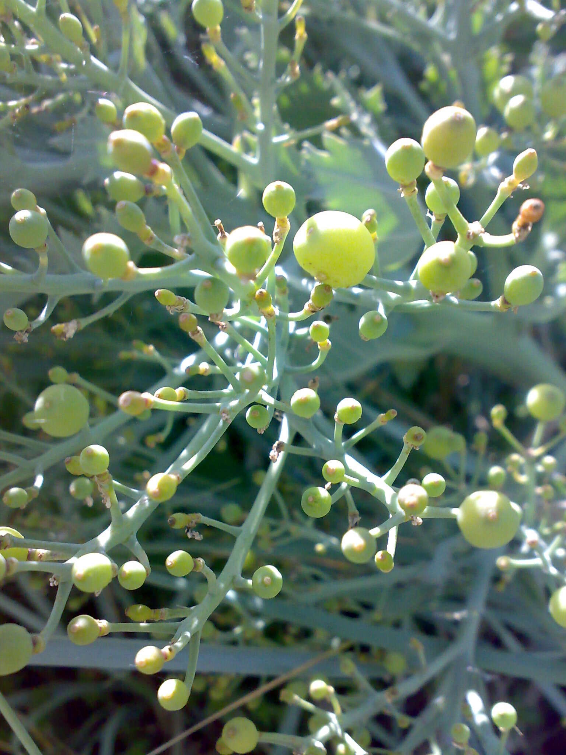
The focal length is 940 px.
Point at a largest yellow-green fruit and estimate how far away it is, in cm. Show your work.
Position in the image: (334, 248)
Edges: (300, 227), (369, 270)
Size in the image = sqrt((369 - 300)**2 + (270 - 227)**2) = 81 px
Physical size ~ 1.2 cm
Distance from the camera = focal length * physical size / size in the image = 940 * 1.2 / 81 = 13.9 cm
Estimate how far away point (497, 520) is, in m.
0.145
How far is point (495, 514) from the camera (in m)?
0.145
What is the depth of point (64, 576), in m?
0.140
